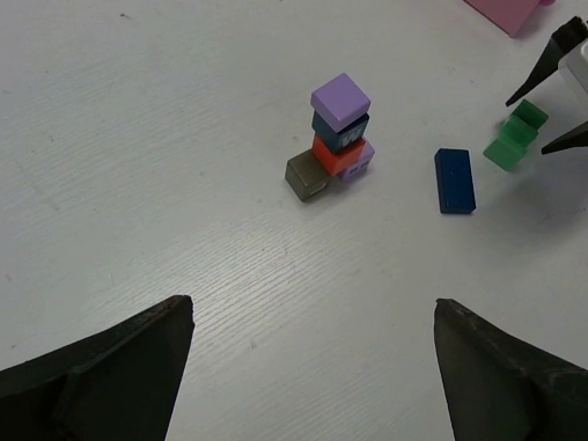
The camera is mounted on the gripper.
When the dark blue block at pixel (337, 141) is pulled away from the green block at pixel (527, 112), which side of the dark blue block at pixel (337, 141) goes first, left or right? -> Left
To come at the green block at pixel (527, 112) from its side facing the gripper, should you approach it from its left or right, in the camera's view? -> Left
